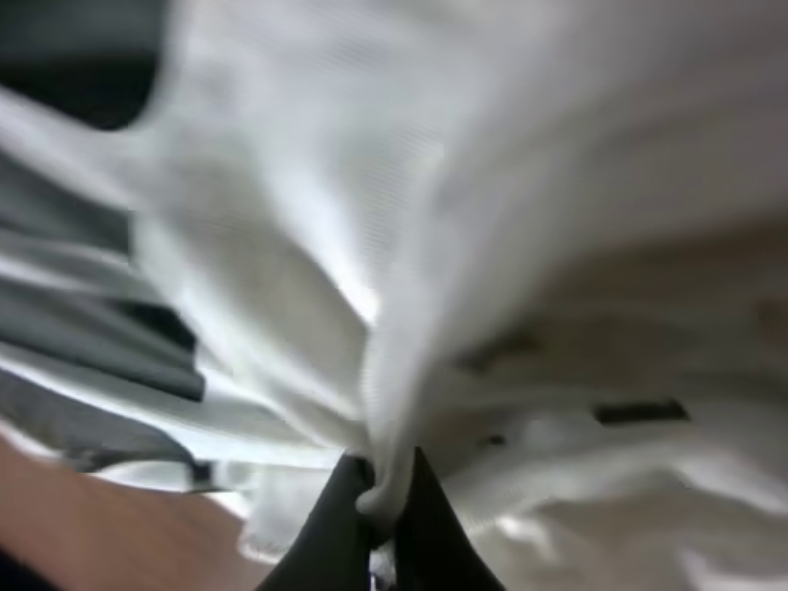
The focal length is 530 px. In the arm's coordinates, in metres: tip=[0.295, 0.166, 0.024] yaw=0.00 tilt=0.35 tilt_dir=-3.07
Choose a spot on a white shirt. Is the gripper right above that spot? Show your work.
White shirt: pixel (524, 196)
Where the gripper would land: (416, 424)
Error right in the image ~ 0.015 m
Error up in the image ~ 0.047 m
Image right, in the arm's axes = (cos(yaw), sin(yaw)) = (cos(0.00), sin(0.00)) = (1.000, 0.000)
Image up, in the arm's axes = (-sin(yaw), cos(yaw)) = (0.000, 1.000)
Move = error right * image right + error up * image up = 0.015 * (1.000, 0.000) + 0.047 * (0.000, 1.000) = (0.015, 0.047) m
Goal = tip + move = (0.295, 0.166) + (0.015, 0.047) = (0.310, 0.213) m
Length of the move = sqrt(0.015**2 + 0.047**2) = 0.049 m
Lined up (within 0.02 m)? 0.049 >= 0.02, so no
